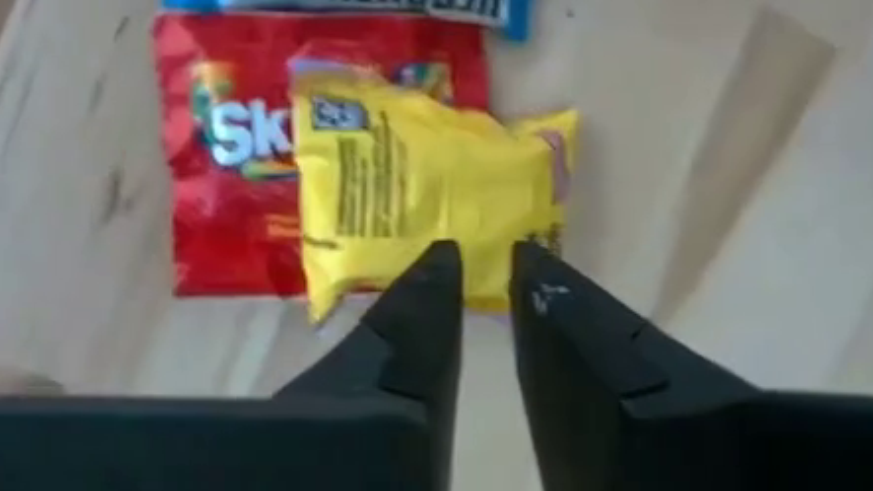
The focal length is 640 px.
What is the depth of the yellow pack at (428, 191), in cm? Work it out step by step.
True span ≈ 6.3 cm
Endpoints: (300, 199), (556, 184)
Apparent span = √((556 − 300)² + (199 − 184)²) = 256 px
Distance from the camera = focal length × true span ÷ apparent span = 640 × 6.3 ÷ 256 = 15.8 cm
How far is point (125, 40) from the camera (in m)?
0.155
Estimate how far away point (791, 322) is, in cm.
20.5
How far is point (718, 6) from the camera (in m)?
0.186
